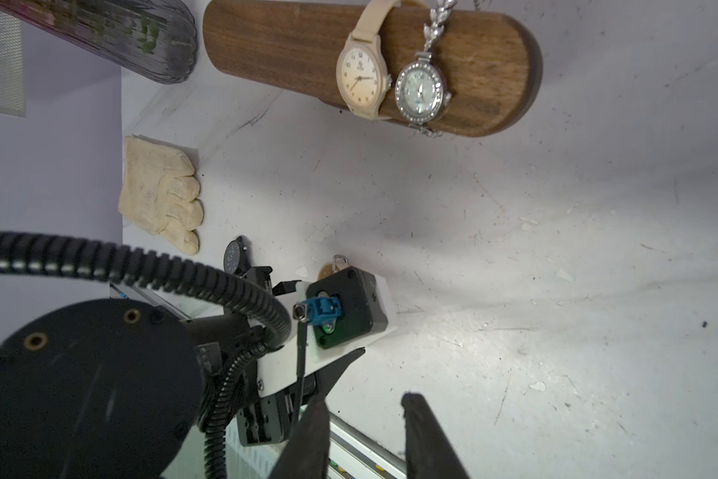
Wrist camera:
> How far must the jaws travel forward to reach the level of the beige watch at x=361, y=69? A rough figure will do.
Estimated 5in.
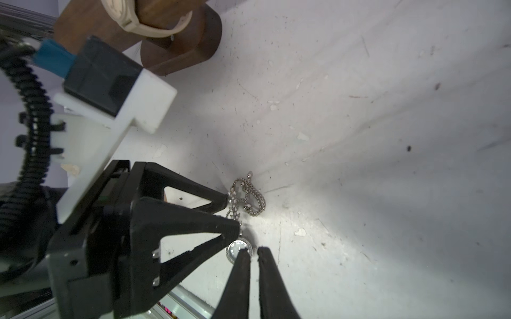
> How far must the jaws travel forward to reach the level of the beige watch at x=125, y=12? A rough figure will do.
Estimated 3in.
